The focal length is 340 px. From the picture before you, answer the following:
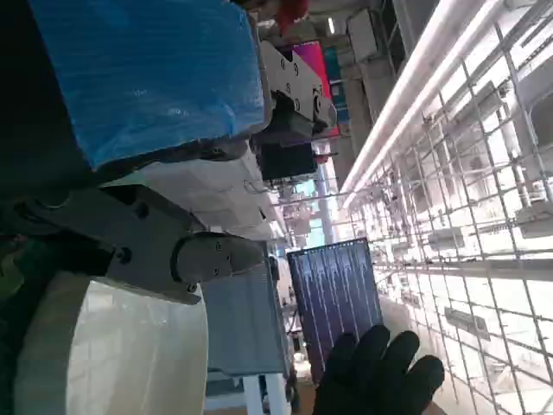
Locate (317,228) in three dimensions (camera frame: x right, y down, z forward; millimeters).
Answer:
(647, 290, 5210)

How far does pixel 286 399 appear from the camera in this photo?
138.9 centimetres

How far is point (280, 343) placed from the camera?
1139mm

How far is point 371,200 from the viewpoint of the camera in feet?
17.543

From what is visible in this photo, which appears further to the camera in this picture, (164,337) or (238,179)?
(238,179)

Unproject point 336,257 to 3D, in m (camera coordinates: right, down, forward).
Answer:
(0.265, 0.206, 1.472)

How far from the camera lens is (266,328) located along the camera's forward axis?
114.7 cm

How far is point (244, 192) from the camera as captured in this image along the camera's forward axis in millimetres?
2541

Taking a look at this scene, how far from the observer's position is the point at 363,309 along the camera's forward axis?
1479 mm

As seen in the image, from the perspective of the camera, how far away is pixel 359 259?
1472mm

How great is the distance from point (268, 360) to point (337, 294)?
0.470m

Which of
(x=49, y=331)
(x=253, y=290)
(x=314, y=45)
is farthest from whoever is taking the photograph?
(x=314, y=45)

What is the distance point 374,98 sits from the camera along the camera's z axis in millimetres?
4498

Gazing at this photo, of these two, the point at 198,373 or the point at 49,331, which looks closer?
the point at 49,331

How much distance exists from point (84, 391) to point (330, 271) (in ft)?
4.205

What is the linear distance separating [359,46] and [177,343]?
4.732 m

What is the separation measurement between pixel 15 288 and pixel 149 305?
7.40 inches

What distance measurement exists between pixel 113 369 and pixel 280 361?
0.921m

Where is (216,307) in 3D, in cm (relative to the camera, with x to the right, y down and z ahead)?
(-20.6, 34.1, 118.4)

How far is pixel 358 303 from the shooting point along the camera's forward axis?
147.7 cm

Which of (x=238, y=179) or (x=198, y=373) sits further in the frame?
(x=238, y=179)

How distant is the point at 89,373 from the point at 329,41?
511.4 cm

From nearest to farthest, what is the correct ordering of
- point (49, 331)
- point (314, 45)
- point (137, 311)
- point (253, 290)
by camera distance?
1. point (49, 331)
2. point (137, 311)
3. point (253, 290)
4. point (314, 45)
